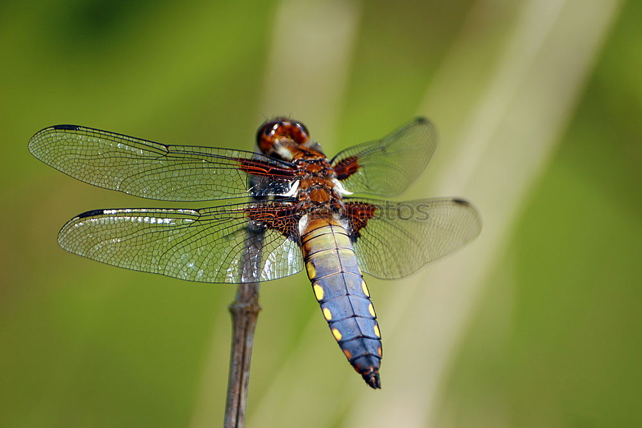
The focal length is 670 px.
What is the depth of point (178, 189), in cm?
9.1
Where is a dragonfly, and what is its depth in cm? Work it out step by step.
Location: (266, 214)
Edge pixels: (29, 149), (472, 239)
Size in pixels = sqrt((472 - 29)^2 + (239 - 149)^2) = 452 px
Actual size: about 6.1 cm
Depth = focal length * actual size / size in pixels = 670 * 6.1 / 452 = 9.0 cm
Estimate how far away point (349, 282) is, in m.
0.09
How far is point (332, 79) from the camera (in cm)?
13.2
